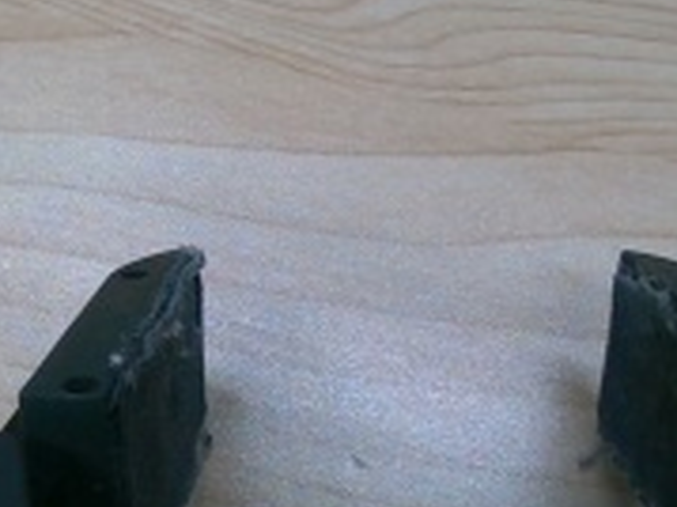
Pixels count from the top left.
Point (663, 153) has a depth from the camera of 12.9 cm.
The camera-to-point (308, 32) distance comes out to 14.2 cm.
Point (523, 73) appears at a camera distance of 13.7 cm.
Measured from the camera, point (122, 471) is 6.5 cm away.
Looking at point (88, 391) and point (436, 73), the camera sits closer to point (88, 391).
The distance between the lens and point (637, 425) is 8.7 cm.
